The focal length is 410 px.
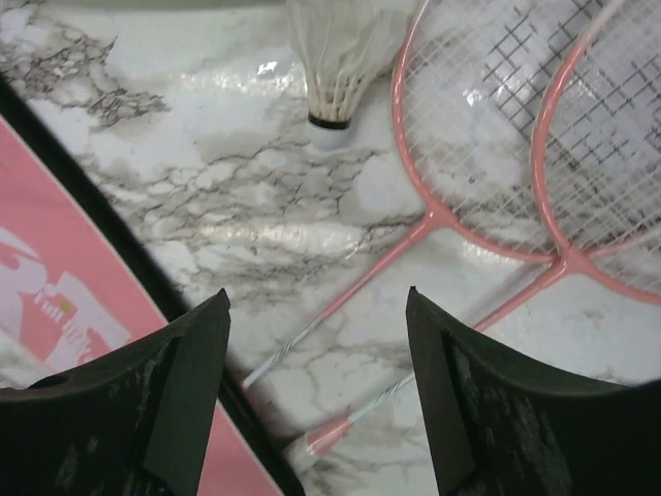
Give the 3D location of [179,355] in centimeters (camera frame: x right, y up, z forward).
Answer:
(-3.8, -2.6, 10.1)

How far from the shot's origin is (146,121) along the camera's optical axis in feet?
0.96

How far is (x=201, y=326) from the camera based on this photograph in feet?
0.39

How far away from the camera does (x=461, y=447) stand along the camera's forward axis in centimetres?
8.7

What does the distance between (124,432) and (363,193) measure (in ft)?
0.73

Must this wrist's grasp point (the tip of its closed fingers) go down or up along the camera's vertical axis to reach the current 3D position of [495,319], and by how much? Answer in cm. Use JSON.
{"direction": "down", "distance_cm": 3.0}

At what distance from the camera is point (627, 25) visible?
0.687 ft

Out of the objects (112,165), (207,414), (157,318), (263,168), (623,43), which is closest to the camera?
(207,414)

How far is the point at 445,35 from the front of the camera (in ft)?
0.76

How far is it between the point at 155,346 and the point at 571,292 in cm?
26.5

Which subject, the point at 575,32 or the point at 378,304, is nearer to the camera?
the point at 575,32

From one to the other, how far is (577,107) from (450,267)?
12.1cm

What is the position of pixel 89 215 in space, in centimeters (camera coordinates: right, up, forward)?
(-19.4, 2.8, 32.0)

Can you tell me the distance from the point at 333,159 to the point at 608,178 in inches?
6.62

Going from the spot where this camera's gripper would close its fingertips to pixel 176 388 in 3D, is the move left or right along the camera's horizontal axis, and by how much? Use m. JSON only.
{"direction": "left", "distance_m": 0.032}

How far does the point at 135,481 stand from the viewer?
0.08 metres

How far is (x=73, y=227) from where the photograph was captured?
1.074ft

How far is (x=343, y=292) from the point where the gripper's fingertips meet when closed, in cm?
15.7

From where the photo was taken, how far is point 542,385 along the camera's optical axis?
6.5 cm

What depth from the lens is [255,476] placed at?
0.34 meters

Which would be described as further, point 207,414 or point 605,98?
point 605,98

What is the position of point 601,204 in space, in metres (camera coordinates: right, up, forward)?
(0.163, 0.028, 0.244)

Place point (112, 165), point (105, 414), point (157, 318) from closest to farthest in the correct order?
point (105, 414) < point (112, 165) < point (157, 318)

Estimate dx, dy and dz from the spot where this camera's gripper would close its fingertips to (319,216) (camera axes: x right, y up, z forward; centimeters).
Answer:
(-0.4, 4.4, 14.1)

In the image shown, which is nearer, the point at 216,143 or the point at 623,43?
the point at 623,43

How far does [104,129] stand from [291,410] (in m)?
0.28

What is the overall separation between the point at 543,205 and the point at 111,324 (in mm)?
348
